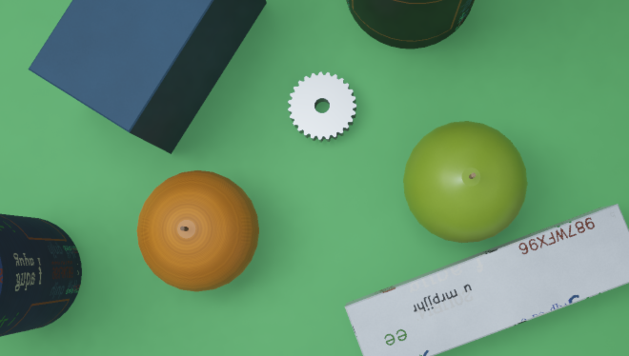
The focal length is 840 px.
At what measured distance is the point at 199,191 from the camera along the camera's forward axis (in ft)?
1.537

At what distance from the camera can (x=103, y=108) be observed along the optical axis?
17.36 inches

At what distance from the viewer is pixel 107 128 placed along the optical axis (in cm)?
53.7

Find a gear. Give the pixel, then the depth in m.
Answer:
(315,95), 0.517 m

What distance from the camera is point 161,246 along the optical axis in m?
0.465

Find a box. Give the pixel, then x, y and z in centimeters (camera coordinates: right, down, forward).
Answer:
[152,36], at (-8.5, -7.5, 44.3)

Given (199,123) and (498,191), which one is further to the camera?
(199,123)

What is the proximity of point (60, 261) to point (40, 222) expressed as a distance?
3.2 cm

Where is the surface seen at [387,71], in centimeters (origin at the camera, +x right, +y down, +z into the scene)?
(4.6, -6.7, 52.8)

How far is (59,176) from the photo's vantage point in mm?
536

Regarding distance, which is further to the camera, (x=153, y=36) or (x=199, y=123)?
(x=199, y=123)

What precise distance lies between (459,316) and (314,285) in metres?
0.094

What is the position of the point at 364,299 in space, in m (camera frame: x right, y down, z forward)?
(0.028, 0.069, 0.478)

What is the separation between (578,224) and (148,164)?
264 millimetres

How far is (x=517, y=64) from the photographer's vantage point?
52.3 cm

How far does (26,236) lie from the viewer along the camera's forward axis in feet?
1.498

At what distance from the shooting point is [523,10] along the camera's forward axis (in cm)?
52.6

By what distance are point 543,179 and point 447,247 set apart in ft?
0.237
